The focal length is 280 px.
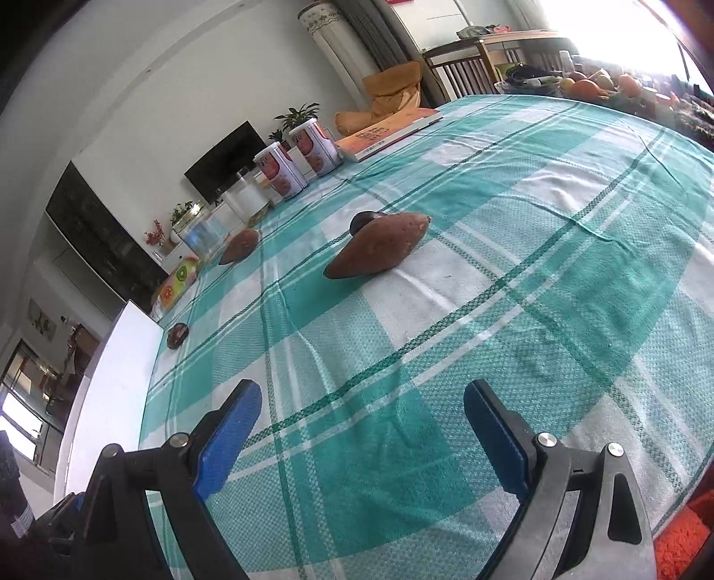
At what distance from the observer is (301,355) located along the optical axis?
0.675 feet

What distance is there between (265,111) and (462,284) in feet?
9.774

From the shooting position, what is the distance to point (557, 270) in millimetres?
139

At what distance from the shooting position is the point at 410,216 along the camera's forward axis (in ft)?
0.662

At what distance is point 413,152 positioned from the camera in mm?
373

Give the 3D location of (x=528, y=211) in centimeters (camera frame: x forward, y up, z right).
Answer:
(18.3, 7.7, 13.5)

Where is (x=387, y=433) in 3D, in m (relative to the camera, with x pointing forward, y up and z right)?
(0.133, -0.066, 0.014)

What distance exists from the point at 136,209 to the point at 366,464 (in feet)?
11.308

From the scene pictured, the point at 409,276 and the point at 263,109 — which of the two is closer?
the point at 409,276

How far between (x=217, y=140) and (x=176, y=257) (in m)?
1.352

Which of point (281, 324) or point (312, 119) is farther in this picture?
point (312, 119)

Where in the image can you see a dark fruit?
(364,220)

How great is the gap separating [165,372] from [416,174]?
17.94 inches

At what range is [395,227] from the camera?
0.200 meters

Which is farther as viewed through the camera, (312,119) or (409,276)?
(312,119)

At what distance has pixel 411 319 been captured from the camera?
176mm

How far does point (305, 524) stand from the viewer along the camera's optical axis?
113mm

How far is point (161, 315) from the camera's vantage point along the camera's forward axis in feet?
1.685
